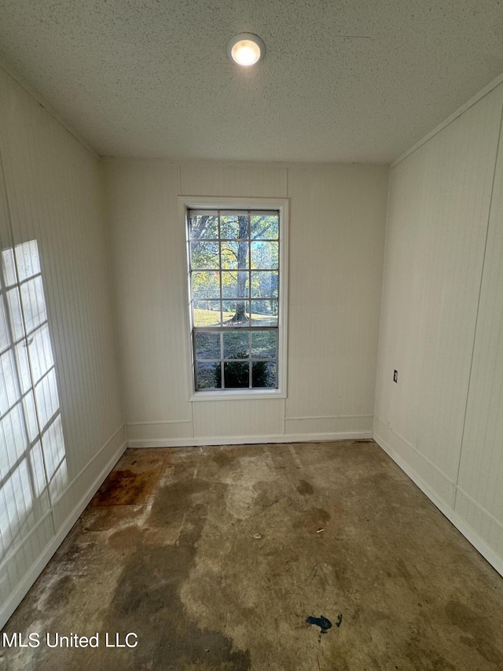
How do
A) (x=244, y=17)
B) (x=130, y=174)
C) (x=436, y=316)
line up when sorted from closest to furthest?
(x=244, y=17) → (x=436, y=316) → (x=130, y=174)

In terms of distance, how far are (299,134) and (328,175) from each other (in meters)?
0.64

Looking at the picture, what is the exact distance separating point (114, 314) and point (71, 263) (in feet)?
2.44

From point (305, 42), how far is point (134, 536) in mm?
2934

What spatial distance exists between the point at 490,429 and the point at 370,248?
1.80 m

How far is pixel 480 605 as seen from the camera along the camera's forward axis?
4.68 ft

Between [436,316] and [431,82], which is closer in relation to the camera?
[431,82]

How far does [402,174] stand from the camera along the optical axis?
2473 mm

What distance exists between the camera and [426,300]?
220cm

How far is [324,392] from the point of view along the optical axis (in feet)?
9.67

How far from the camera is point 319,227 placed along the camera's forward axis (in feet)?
8.84

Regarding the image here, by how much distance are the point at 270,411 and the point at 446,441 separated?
153cm

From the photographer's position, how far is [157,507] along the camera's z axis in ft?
6.85

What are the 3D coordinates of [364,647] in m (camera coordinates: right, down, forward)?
(0.51, 1.41, 1.26)

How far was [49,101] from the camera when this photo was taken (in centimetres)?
171

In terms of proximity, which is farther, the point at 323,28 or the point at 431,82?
the point at 431,82

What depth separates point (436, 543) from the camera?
69.8 inches

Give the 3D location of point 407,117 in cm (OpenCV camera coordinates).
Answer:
(106, -148, 190)

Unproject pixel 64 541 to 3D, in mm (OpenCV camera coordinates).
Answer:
(-1221, 1342, 1814)

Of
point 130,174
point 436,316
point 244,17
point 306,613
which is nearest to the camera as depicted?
point 244,17

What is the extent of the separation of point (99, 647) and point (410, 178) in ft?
11.8

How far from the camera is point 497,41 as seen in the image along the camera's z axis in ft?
4.26

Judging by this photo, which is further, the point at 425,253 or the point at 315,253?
the point at 315,253
